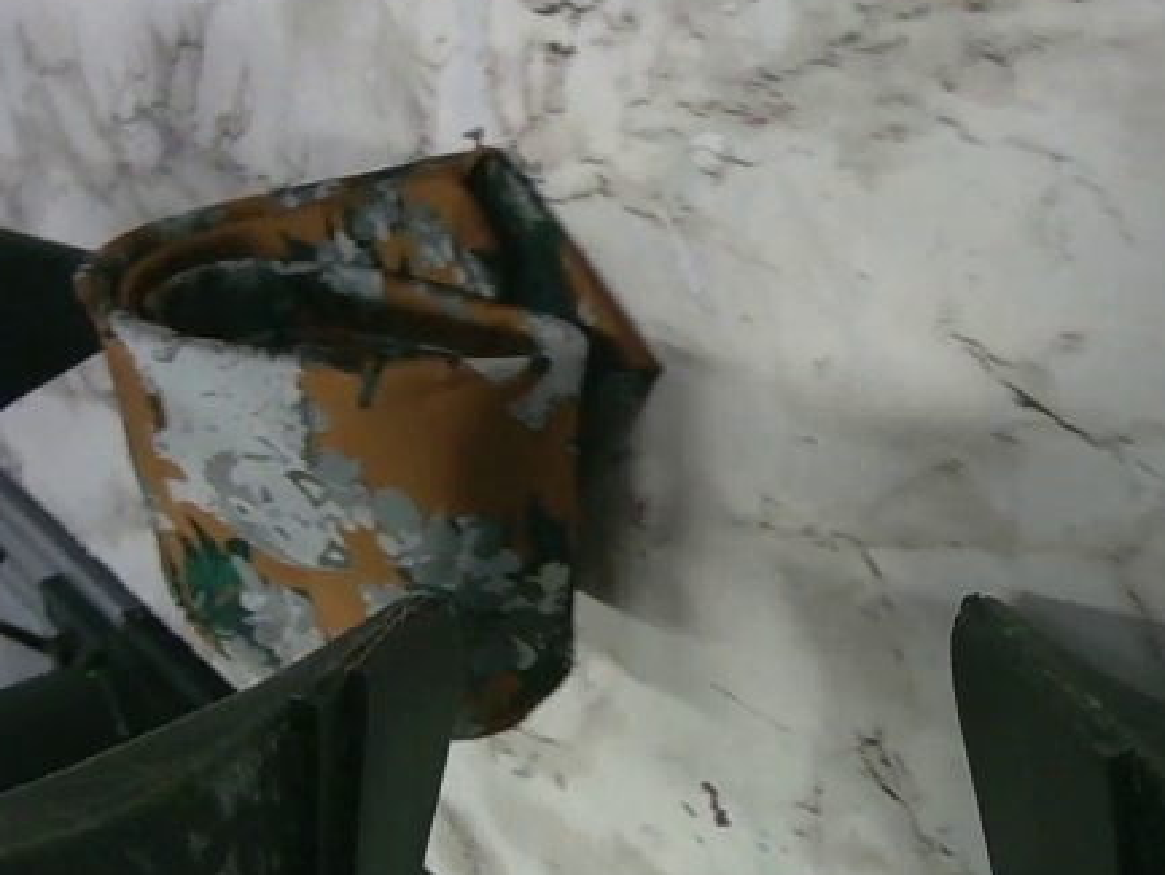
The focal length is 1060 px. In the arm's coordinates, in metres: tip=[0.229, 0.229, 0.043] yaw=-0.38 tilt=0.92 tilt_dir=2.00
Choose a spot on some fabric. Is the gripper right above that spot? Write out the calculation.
Fabric: pixel (369, 367)
Going straight down, the gripper lands at: (830, 566)
Offset right in the picture ~ -0.049 m
Offset up in the picture ~ 0.034 m
Picture right, in the arm's axes = (cos(yaw), sin(yaw)) = (cos(-0.38), sin(-0.38)) = (0.929, -0.371)
Picture up, in the arm's axes = (-sin(yaw), cos(yaw)) = (0.371, 0.929)
Move = offset right * picture right + offset up * picture up = -0.049 * (0.929, -0.371) + 0.034 * (0.371, 0.929) = (-0.033, 0.050) m
New position = tip + move = (0.229, 0.229) + (-0.033, 0.050) = (0.196, 0.279) m
Length of the move = sqrt((-0.033)**2 + 0.050**2) = 0.060 m
Lined up (within 0.02 m)? 0.060 >= 0.02, so no
